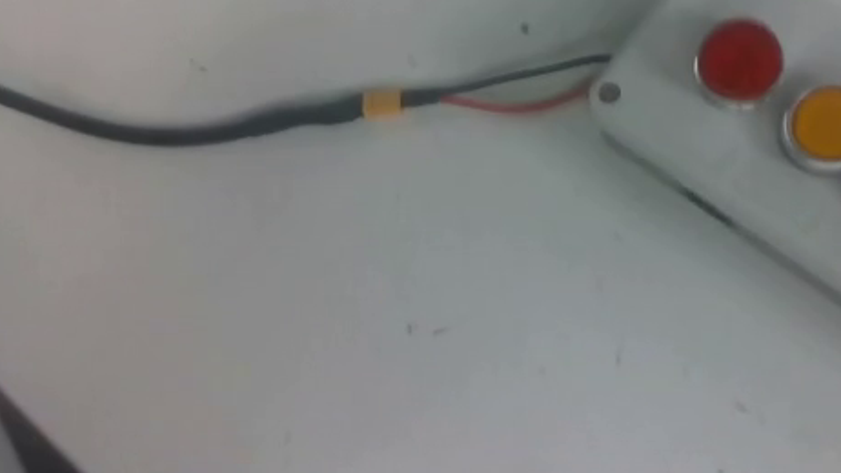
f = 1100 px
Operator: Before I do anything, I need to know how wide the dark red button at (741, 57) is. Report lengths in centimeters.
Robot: 3 centimeters
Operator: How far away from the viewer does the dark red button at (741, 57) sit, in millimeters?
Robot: 339 millimeters
